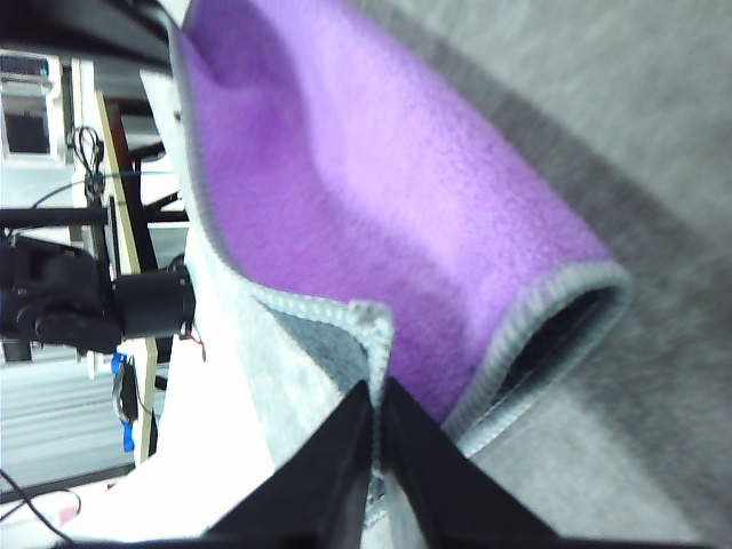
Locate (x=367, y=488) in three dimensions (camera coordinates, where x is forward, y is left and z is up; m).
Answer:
(0.102, 0.002, -0.043)

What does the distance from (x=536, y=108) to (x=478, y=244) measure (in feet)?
0.115

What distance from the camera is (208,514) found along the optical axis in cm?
48.9

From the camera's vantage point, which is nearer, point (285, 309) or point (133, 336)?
point (285, 309)

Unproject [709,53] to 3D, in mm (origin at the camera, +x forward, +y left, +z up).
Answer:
(91, -58, 38)

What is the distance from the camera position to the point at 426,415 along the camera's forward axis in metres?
0.103

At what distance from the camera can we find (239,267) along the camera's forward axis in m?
0.180

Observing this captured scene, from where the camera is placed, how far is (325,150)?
18.5 cm

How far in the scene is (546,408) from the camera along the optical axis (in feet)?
0.419

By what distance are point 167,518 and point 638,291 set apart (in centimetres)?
62.9

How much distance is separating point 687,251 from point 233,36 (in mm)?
207

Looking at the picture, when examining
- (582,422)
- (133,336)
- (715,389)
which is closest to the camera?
(715,389)

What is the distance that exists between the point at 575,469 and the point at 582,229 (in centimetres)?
5.6

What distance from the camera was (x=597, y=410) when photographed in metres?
0.115

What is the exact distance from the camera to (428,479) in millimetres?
79

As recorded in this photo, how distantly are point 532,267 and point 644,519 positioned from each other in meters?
0.057

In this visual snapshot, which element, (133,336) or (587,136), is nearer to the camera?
(587,136)

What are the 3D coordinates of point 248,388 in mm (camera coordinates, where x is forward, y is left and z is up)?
(346, 85, -77)

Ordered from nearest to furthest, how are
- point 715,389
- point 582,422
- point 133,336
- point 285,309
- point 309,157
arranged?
point 715,389 → point 582,422 → point 285,309 → point 309,157 → point 133,336

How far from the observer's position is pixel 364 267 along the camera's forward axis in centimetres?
16.0

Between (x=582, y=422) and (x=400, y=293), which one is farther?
(x=400, y=293)

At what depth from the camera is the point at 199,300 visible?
1.493ft

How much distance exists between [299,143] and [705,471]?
161 millimetres
